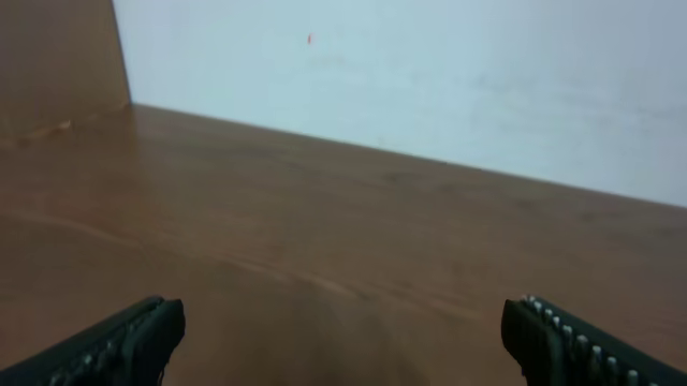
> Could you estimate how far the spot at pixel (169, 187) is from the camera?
44.7 centimetres
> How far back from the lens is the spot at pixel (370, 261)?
36.9 centimetres
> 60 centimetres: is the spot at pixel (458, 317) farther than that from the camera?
no
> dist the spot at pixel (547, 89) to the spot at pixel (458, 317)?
39.8 centimetres
